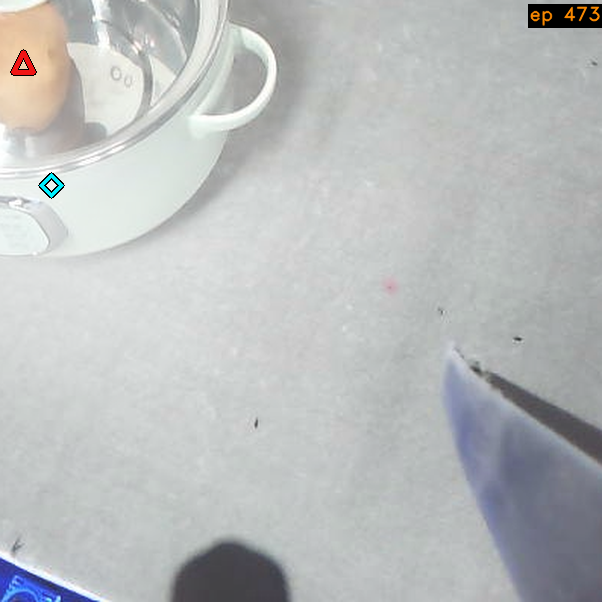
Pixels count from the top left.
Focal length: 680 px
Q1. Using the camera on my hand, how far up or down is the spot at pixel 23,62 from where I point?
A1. up: 1.9 cm

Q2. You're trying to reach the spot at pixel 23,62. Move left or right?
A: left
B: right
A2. A

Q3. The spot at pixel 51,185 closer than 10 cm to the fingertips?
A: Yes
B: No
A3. B

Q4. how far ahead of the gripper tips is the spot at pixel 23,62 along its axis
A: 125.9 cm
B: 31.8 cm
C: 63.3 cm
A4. B

